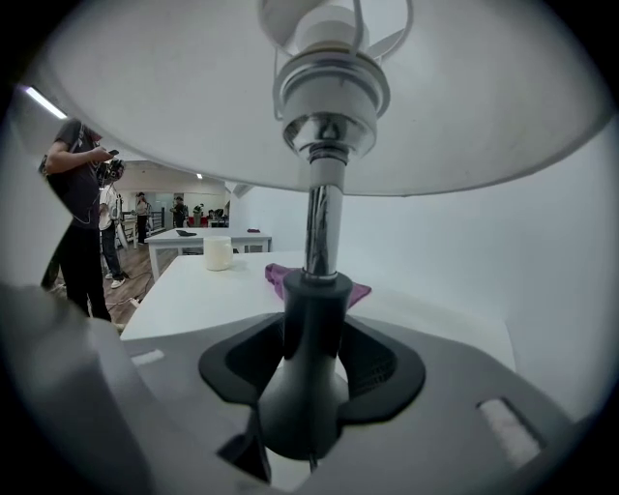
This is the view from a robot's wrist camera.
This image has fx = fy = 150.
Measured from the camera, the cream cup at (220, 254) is 35.1 centimetres away.
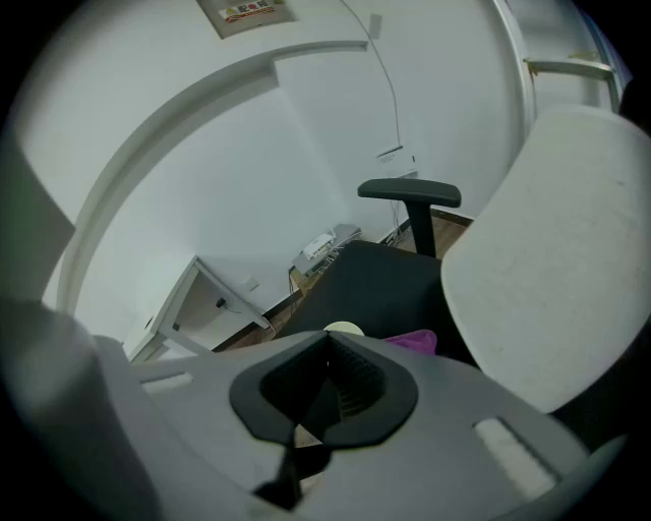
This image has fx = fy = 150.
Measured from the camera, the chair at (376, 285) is 37.4 centimetres away.
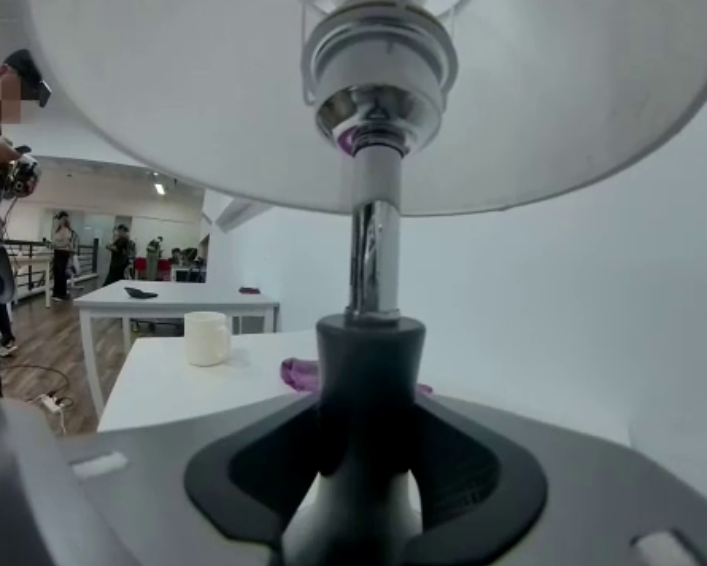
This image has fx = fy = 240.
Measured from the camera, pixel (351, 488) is 7.8 centimetres away.
